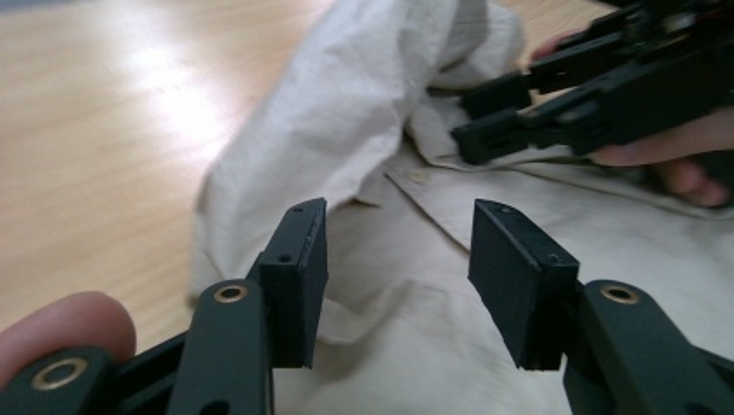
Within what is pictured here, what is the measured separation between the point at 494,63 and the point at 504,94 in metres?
0.027

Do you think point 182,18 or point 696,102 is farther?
point 182,18

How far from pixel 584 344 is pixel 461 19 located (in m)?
0.202

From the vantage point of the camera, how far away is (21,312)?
0.148m

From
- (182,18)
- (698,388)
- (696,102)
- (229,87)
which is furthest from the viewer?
(182,18)

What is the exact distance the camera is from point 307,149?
0.575ft

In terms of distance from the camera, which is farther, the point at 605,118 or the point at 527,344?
the point at 605,118

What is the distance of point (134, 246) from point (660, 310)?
0.625 feet

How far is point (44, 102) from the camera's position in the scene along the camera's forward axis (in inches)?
9.38

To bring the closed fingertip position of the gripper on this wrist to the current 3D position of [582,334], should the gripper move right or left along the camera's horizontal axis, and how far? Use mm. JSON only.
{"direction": "right", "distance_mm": 29}

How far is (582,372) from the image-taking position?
6.7cm

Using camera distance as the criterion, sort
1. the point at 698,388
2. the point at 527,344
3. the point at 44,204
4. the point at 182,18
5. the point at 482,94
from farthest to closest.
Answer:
the point at 182,18
the point at 482,94
the point at 44,204
the point at 527,344
the point at 698,388

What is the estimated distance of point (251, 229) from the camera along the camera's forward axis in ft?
0.540

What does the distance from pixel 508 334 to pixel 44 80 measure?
327 millimetres

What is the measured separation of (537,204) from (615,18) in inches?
4.28

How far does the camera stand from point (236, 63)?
0.289m

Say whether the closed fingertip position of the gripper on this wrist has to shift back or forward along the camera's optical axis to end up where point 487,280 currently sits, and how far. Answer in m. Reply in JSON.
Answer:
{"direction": "back", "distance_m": 0.020}

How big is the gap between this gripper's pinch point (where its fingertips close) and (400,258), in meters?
0.064

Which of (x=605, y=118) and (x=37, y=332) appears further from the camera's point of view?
(x=605, y=118)

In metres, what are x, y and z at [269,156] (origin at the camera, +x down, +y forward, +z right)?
(-0.024, 0.172, -0.045)

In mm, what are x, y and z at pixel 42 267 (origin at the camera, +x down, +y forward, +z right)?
(26, 161, -141)

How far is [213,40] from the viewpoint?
12.28 inches

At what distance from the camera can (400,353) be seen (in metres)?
0.146

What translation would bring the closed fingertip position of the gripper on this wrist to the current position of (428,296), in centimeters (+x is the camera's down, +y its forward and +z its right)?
(3.1, 5.0, 1.7)

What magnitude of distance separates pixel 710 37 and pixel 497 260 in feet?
0.457

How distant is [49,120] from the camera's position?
22.7 centimetres

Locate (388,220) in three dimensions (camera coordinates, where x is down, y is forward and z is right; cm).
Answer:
(0.6, 18.9, 1.1)
